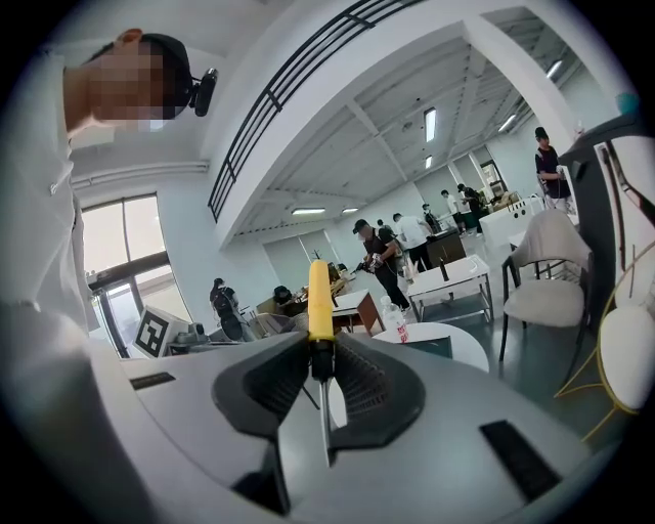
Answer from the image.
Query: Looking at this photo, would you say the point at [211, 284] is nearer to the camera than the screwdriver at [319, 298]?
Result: No
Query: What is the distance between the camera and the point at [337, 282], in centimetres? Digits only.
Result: 506.4
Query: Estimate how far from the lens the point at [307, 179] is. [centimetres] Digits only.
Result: 299.6
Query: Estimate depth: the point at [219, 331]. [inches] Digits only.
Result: 99.0
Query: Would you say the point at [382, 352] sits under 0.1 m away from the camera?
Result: Yes
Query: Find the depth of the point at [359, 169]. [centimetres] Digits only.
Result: 331.4
